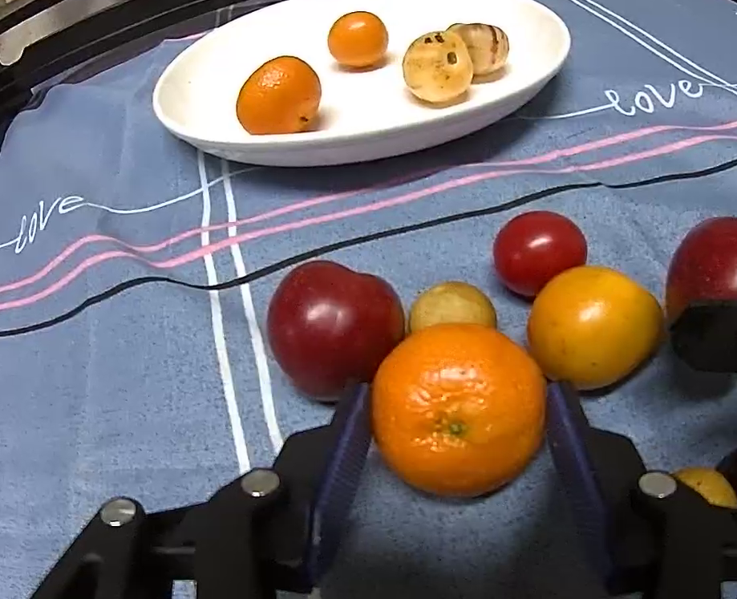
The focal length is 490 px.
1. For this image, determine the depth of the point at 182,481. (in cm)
approximately 14.4cm
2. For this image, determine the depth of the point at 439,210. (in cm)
approximately 20.0cm
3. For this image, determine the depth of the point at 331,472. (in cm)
approximately 8.9cm
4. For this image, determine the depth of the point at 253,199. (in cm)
approximately 22.8cm
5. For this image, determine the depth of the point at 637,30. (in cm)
approximately 29.5cm
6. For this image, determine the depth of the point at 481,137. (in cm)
approximately 22.9cm
